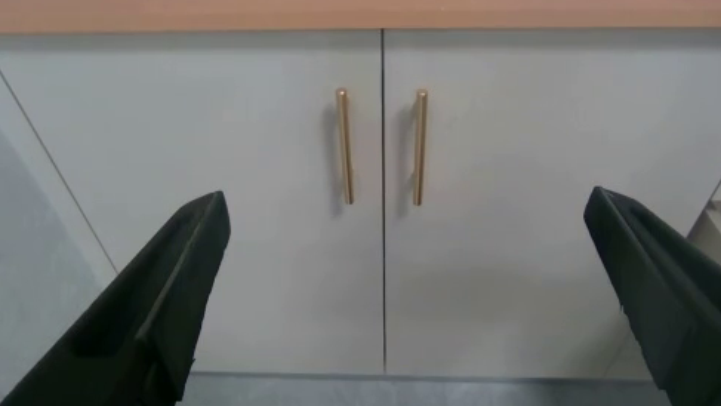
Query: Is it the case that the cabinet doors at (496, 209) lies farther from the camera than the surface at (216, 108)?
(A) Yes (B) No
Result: A
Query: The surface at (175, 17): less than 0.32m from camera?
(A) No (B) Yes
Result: A
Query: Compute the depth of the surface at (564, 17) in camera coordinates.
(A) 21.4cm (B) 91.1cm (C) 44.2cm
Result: C
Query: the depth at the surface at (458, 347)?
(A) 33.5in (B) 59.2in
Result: A
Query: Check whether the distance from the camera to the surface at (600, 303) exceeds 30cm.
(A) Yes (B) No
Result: A
